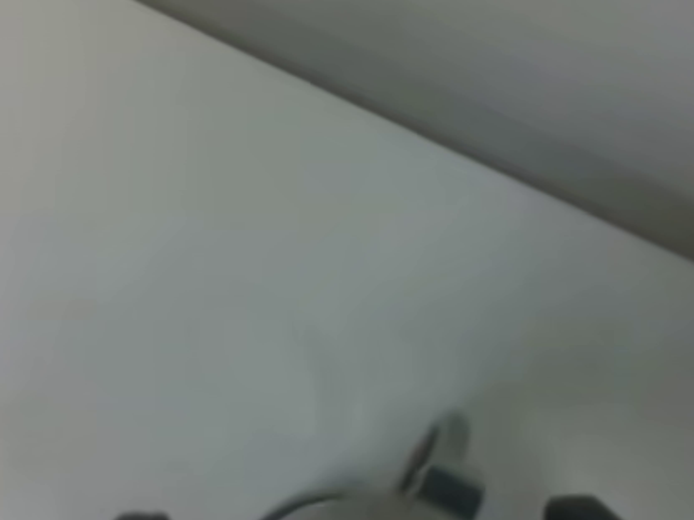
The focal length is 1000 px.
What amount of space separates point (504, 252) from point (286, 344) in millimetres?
97

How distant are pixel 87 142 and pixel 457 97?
17.2 centimetres

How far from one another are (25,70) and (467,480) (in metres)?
0.247

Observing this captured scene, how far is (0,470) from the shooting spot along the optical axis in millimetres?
345

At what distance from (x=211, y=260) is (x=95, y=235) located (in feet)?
0.147

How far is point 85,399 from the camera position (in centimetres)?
35.9

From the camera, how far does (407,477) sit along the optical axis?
35.9 cm

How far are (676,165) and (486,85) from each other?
0.295ft

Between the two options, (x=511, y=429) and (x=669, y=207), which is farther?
(x=669, y=207)

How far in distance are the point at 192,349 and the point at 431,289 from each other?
9.7 cm

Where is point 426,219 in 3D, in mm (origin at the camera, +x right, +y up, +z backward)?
(32, 16, -408)

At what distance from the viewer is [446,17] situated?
0.427 meters

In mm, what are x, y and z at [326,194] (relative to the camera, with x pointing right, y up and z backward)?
(-8, 27, -405)

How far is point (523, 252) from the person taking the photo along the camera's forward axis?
16.08 inches

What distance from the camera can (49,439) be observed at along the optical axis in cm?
35.2

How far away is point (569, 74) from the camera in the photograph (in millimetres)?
427

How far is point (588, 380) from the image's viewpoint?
0.393 meters

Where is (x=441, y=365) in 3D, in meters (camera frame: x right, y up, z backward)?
(0.036, -0.041, -0.385)

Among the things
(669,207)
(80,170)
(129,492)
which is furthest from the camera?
(669,207)

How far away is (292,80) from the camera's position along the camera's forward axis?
0.421 meters

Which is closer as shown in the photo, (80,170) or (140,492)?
(140,492)

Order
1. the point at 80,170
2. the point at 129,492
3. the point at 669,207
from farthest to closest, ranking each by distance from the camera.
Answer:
1. the point at 669,207
2. the point at 80,170
3. the point at 129,492
